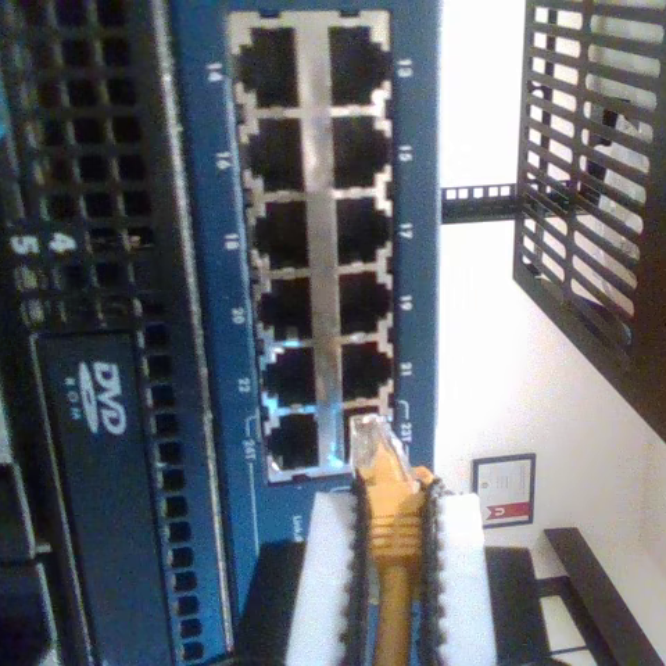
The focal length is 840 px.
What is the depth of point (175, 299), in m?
0.14
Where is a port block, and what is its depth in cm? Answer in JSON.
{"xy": [314, 250], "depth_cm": 15.1}
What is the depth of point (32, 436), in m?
0.14
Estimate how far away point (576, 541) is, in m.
4.83
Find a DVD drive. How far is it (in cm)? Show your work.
Pixel: (96, 459)
Endpoints: (67, 508), (151, 493)
Size in the image = √((151 - 67)² + (508 - 493)²) = 85 px
Actual size ≈ 1.4 cm
Distance = focal length × actual size / size in the image = 840 × 1.4 / 85 = 13.8 cm
